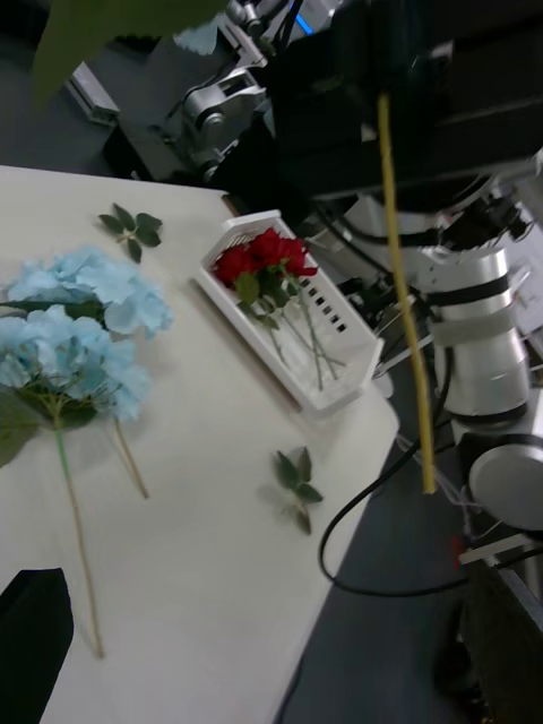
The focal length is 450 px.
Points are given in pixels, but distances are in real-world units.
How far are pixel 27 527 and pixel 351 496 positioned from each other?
1.722ft

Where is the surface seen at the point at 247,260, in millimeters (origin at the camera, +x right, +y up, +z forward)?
(-39, 184, 802)

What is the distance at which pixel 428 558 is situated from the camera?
227.8 cm

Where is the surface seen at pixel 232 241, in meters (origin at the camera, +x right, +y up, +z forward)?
(-0.065, 0.215, 0.788)

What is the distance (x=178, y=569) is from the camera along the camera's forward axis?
456 mm

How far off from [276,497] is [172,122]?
3.18 metres

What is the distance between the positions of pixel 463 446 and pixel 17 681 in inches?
14.21

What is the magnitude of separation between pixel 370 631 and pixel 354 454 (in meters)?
1.22

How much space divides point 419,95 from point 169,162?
2.44 meters

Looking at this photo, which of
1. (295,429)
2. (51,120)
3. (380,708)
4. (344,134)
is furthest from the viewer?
(51,120)

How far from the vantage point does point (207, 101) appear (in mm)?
1942

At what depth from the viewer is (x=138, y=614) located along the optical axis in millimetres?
404

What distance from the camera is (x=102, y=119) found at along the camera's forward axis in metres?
2.40

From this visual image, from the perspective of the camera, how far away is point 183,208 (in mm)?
899

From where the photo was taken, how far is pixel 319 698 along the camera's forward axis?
4.497ft

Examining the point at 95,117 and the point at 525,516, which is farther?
the point at 95,117

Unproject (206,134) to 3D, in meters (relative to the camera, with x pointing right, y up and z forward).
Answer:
(-0.290, 1.060, 2.043)

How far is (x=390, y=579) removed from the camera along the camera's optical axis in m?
1.96

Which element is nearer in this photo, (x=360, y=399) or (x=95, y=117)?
(x=360, y=399)

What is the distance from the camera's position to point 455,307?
349mm

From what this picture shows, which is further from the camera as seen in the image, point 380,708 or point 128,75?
point 128,75

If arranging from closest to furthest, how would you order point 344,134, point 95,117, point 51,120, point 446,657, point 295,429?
point 344,134 < point 295,429 < point 446,657 < point 51,120 < point 95,117

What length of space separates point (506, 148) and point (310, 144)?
0.08 metres
